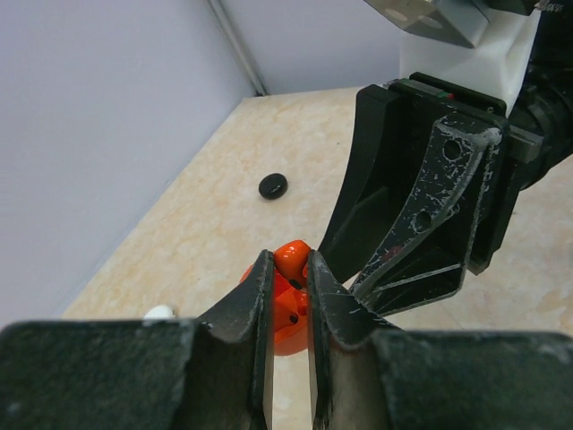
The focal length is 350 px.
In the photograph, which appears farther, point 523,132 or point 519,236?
point 519,236

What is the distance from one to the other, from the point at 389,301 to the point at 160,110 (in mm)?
659

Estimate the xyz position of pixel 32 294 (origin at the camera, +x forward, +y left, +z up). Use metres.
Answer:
(0.566, 0.423, -0.129)

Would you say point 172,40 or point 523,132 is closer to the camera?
point 523,132

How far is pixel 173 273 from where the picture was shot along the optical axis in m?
0.545

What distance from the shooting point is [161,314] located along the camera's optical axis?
0.471m

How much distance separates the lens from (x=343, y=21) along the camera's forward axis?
2.157ft

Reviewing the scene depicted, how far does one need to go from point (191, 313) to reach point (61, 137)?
14.34 inches

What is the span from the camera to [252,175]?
63.5 centimetres

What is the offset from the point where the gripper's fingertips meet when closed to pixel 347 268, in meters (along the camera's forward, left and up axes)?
(0.053, -0.032, -0.011)

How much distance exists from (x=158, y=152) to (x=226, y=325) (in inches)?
27.67

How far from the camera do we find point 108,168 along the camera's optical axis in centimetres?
63.5

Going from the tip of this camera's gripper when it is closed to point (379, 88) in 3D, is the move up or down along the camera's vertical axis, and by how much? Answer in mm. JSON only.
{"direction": "up", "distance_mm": 79}

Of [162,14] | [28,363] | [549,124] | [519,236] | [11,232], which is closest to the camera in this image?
[28,363]

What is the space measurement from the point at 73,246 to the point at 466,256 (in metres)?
0.639

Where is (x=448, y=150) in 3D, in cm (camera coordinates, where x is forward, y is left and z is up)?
(13.4, -6.1, 2.5)

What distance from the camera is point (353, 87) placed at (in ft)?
2.503

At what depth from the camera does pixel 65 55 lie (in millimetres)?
554

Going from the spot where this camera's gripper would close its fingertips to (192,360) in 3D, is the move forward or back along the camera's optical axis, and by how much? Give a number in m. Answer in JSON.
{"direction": "back", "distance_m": 0.111}

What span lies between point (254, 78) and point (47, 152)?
49.7 centimetres

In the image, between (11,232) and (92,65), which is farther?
(92,65)

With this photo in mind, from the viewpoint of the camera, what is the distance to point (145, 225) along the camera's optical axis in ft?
2.200

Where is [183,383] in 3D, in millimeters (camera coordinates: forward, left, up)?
(35, 11, -17)

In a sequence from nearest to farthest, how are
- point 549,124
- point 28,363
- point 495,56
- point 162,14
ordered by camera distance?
point 28,363 < point 495,56 < point 549,124 < point 162,14

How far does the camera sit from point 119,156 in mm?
648

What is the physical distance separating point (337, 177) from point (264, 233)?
140mm

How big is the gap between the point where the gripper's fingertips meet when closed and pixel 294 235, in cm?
34.6
